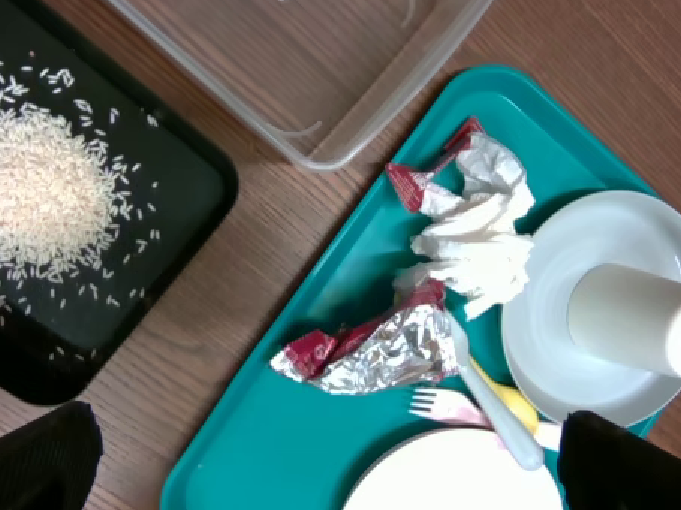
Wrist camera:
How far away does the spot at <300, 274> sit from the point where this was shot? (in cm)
34.3 centimetres.
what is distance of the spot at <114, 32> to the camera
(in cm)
30.4 centimetres.
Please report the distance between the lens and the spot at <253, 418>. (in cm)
34.3 centimetres.
